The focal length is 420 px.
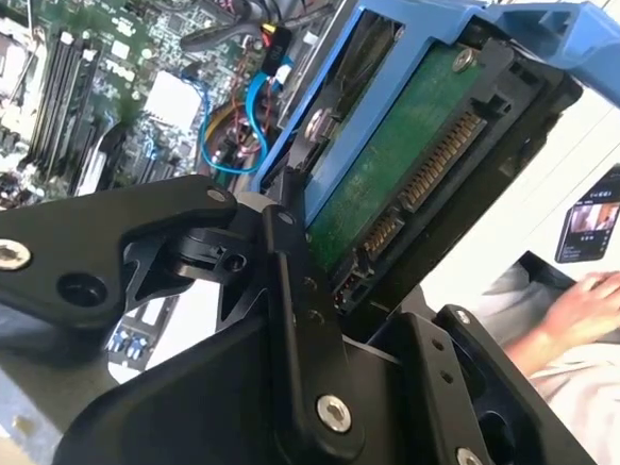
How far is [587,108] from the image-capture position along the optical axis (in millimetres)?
425

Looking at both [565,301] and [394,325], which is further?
[565,301]

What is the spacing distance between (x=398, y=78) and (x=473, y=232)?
42.6 centimetres

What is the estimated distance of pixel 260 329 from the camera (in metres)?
0.085

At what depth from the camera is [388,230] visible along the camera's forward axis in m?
0.106

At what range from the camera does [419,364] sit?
9.1cm

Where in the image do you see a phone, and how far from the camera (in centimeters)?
(596, 215), 60.9 centimeters

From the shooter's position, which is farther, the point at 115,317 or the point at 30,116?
the point at 30,116

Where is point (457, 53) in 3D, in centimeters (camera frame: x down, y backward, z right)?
(-4.3, -10.1, 3.6)

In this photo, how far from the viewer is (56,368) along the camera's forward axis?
65 millimetres

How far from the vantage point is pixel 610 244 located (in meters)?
0.641

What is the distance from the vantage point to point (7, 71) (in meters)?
0.383

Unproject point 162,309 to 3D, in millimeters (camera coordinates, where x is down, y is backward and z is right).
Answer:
(77, -424, -149)

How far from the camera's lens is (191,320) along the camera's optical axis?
0.418m

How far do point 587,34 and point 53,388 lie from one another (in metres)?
0.108

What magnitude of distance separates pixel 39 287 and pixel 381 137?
9.0cm

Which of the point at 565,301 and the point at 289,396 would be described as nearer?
the point at 289,396

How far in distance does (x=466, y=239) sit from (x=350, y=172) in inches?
16.61
